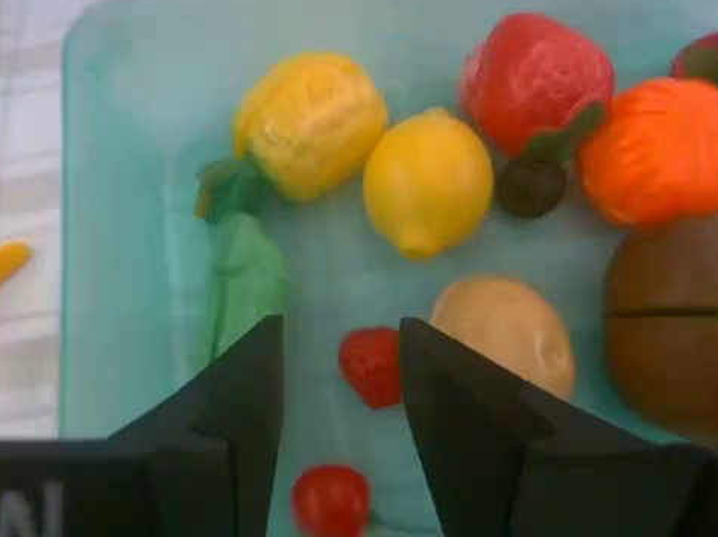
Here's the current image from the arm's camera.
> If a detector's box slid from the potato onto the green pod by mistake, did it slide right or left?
left
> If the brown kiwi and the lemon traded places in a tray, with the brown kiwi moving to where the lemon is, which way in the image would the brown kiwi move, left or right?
left
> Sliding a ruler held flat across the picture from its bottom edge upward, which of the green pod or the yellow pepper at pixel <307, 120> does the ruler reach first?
the green pod
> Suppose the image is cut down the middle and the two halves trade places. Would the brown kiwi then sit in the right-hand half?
no
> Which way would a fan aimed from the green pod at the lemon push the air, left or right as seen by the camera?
right
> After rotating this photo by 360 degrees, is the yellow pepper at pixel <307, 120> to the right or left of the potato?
left
